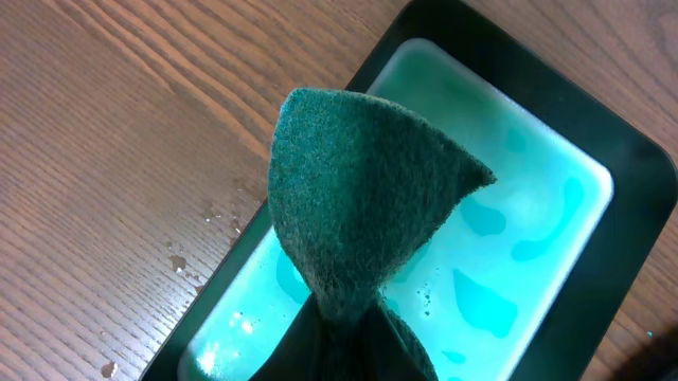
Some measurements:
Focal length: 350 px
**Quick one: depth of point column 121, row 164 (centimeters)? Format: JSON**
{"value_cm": 20.0}

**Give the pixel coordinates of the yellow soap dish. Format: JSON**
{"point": null}

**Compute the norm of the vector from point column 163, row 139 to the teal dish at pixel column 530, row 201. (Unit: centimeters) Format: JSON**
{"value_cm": 23.1}

